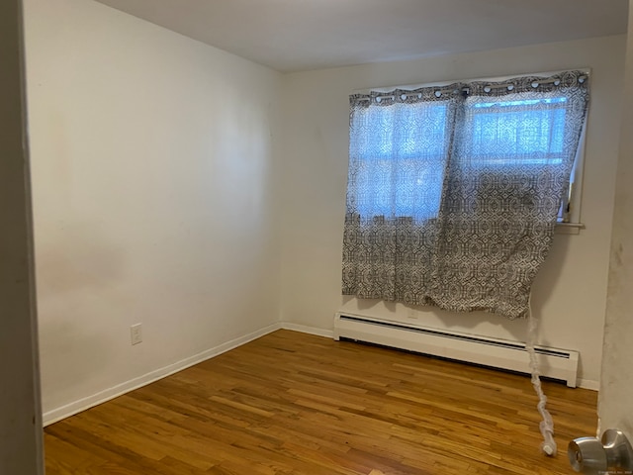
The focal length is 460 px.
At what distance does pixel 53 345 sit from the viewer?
99.5 inches

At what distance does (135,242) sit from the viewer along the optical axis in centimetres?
295

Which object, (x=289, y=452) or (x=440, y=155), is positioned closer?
(x=289, y=452)

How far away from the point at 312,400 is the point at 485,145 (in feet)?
7.07

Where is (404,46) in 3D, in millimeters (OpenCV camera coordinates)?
(632, -1381, 3303)

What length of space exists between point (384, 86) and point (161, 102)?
177 centimetres

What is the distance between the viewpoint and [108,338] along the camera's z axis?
2.83m

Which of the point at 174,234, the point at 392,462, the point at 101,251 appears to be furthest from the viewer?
the point at 174,234

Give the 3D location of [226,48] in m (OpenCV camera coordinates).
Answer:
(-0.68, -1.43, 3.46)

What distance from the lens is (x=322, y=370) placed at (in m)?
3.35

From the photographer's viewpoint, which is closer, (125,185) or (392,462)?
(392,462)

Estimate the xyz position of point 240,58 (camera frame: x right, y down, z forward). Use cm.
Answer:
(-61, -144, 368)

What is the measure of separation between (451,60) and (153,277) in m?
2.71

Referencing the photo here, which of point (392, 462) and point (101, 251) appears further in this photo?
point (101, 251)

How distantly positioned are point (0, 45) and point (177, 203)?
2906mm

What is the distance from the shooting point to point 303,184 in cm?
421

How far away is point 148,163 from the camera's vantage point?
9.85ft

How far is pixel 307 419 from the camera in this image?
2617mm

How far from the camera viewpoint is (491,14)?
265cm

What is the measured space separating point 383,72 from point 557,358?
8.32ft

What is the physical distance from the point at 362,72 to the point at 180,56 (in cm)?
150

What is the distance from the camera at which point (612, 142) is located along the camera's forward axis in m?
3.01

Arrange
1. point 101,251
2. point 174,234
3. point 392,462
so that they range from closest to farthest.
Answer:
1. point 392,462
2. point 101,251
3. point 174,234
